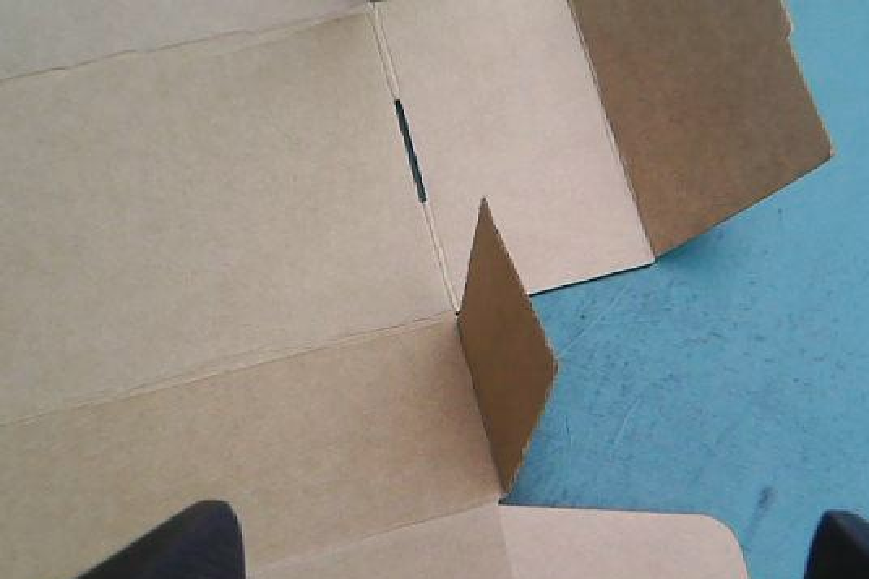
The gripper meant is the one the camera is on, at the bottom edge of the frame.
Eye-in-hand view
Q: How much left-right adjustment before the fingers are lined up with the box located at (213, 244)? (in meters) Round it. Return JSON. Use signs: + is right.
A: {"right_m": -0.15}
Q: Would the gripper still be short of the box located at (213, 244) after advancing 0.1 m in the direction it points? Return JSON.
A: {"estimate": true}
